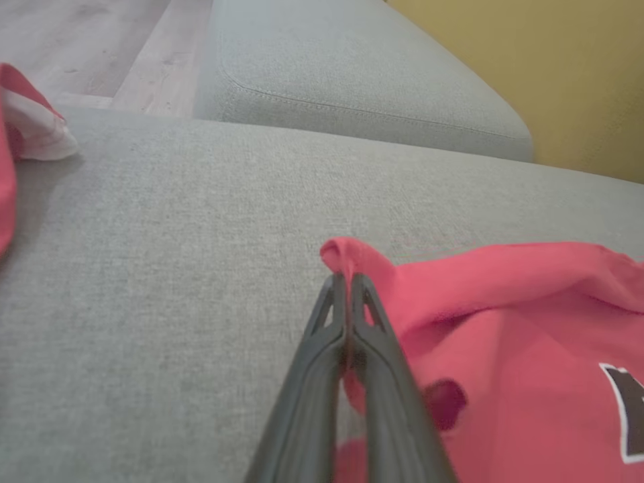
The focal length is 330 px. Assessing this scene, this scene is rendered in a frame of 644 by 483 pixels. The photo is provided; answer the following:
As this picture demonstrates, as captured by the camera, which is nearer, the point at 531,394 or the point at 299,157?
the point at 531,394

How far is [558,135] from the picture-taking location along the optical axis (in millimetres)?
566

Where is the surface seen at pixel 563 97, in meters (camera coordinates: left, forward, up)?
(-0.433, 0.557, 0.260)

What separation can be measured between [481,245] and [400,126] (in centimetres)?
31.6

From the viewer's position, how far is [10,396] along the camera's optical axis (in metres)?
0.104

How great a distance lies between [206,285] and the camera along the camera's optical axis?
147 mm

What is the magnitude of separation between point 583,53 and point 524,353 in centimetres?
63.9

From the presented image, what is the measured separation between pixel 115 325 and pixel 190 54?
4.874 ft

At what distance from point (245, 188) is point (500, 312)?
157 mm

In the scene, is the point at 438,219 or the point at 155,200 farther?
the point at 438,219

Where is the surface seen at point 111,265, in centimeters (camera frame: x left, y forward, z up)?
(9.1, 14.6, -1.1)

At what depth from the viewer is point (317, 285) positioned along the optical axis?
0.157 meters

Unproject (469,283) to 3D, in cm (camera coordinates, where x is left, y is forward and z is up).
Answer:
(-6.8, 14.6, -1.9)

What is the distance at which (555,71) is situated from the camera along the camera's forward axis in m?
0.572

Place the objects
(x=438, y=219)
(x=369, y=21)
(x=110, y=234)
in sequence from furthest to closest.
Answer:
1. (x=369, y=21)
2. (x=438, y=219)
3. (x=110, y=234)

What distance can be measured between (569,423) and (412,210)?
142 mm

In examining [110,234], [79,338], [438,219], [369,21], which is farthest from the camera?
[369,21]

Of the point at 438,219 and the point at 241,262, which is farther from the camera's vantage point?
the point at 438,219

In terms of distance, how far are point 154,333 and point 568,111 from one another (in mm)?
706

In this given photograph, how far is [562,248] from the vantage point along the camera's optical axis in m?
0.165

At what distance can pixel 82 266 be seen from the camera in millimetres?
143

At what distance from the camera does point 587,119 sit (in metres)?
0.522

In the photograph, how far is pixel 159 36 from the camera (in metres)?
1.395
